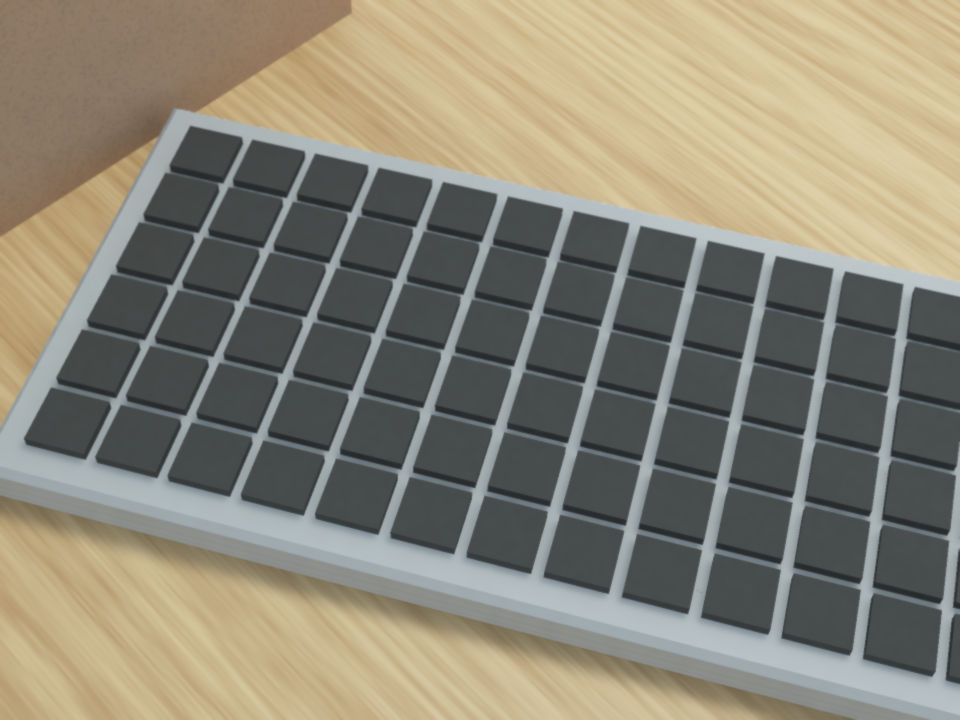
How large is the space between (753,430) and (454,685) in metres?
0.098

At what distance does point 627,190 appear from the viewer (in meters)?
0.445

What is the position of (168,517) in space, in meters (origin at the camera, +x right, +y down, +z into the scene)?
(-0.076, 0.038, 0.364)

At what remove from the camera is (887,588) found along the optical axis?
13.97 inches

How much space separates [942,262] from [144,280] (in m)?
0.226

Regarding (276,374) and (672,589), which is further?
(276,374)

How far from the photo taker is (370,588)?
14.33 inches

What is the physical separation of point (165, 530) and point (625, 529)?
11.3 centimetres

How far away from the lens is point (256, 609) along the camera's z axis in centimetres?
36.5

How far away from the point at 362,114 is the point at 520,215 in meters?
0.074

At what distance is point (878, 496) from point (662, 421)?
5.6 centimetres

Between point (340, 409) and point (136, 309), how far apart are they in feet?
0.207

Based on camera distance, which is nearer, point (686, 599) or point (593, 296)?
point (686, 599)

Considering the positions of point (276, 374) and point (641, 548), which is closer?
point (641, 548)

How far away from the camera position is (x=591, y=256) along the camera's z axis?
1.340 ft

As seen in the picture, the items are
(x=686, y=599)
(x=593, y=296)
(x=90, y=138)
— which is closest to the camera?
(x=686, y=599)

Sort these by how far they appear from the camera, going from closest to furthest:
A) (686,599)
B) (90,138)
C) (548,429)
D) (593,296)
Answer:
1. (686,599)
2. (548,429)
3. (593,296)
4. (90,138)

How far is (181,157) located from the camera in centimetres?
42.6

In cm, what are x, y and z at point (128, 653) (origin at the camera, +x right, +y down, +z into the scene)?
(-8.4, 7.0, 35.7)

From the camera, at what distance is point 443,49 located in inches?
18.81

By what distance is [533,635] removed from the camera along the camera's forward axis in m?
0.362

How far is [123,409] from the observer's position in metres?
0.377

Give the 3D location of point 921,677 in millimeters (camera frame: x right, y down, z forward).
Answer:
(101, 73, 343)
